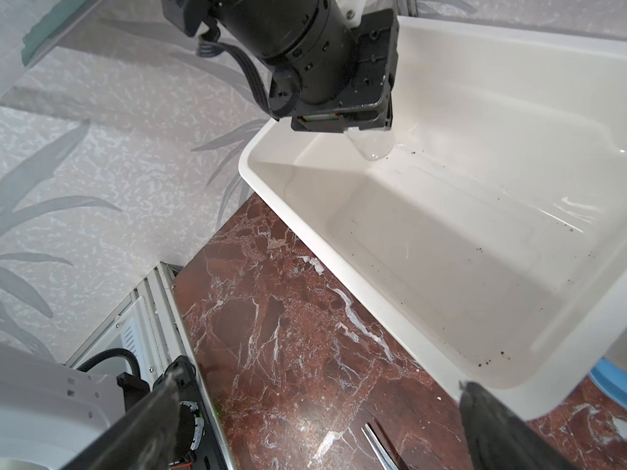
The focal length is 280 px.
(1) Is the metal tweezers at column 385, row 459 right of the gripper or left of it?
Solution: Should be right.
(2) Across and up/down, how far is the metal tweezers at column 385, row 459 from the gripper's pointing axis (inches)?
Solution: It's 2.9 in right and 9.3 in down.
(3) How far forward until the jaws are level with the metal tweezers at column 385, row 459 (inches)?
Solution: Something like 3.9 in.
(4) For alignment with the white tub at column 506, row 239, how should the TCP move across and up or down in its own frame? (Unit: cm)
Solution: Shift 22.3 cm right and 6.3 cm down.
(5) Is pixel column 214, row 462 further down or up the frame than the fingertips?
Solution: In the frame, pixel column 214, row 462 appears further down.
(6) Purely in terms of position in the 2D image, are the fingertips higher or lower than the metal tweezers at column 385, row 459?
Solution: In the 2D image, the fingertips appear higher than the metal tweezers at column 385, row 459.
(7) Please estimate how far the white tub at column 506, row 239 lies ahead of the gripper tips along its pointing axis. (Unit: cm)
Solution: Approx. 22.1 cm.
